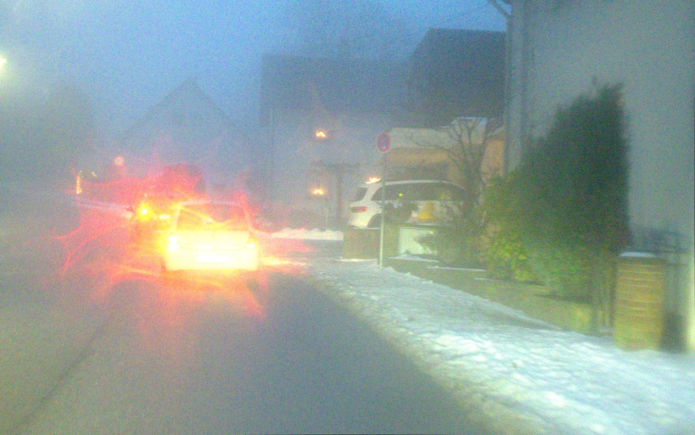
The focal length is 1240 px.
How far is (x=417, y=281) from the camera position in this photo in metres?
21.1

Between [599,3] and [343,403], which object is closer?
[343,403]

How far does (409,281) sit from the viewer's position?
843 inches

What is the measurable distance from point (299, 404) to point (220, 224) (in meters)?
10.8

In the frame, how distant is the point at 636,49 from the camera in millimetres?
17753

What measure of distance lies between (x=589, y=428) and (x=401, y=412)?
57.1 inches

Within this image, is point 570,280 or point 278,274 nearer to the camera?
point 570,280

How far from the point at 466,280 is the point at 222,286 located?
3879 mm

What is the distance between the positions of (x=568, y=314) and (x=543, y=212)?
1469 millimetres

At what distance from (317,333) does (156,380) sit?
3.92 m

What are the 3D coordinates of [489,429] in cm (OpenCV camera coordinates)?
(95, 141, 816)

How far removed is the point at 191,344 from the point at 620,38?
29.7 feet

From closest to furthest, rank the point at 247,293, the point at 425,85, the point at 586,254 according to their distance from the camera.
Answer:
the point at 586,254
the point at 247,293
the point at 425,85

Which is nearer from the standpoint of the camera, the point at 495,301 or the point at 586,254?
the point at 586,254

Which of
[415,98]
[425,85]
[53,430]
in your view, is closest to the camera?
[53,430]

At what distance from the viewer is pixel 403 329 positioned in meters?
13.5

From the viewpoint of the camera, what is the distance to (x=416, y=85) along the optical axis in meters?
22.0

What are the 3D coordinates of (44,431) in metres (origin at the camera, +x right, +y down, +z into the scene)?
(-1.94, 1.40, 8.02)

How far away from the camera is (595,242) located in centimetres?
1432

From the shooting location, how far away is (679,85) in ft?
52.0

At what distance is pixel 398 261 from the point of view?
25.1 meters

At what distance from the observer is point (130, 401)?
926 centimetres

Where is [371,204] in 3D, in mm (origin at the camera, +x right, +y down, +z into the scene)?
(654, -206, 30230)
